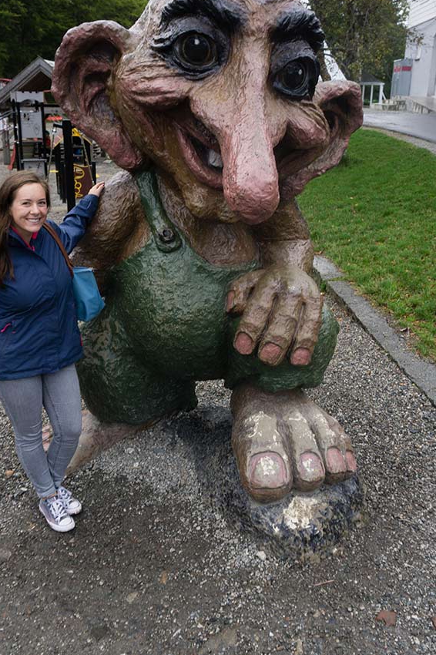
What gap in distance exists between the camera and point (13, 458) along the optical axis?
107 inches

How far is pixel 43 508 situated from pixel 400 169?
29.6ft

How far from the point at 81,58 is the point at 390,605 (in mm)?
1913

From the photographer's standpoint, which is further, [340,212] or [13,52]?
[13,52]

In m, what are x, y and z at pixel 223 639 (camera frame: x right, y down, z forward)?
(0.02, 0.88, 1.81)

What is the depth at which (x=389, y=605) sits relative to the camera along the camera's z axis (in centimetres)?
194

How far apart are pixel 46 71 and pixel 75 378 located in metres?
9.71

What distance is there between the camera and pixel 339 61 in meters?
10.9

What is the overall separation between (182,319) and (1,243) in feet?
1.97

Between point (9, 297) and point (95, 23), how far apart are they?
0.84 meters

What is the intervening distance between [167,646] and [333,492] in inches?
28.6

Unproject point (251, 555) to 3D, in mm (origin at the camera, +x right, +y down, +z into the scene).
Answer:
(109, 742, 2081)

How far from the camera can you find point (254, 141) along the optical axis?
1.56 meters

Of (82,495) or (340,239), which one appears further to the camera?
(340,239)

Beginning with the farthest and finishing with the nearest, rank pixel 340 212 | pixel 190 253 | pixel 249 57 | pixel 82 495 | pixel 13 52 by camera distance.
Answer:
pixel 13 52 → pixel 340 212 → pixel 82 495 → pixel 190 253 → pixel 249 57

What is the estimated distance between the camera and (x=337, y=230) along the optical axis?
7.08m

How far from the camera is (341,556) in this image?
2.10 metres

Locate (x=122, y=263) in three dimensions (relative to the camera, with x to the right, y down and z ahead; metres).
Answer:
(-0.33, -0.22, 2.11)

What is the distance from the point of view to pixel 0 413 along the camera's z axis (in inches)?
123

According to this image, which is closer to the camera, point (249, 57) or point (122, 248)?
point (249, 57)

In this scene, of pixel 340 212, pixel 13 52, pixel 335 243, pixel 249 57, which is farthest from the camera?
pixel 13 52

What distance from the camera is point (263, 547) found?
6.89ft

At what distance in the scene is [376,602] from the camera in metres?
1.95
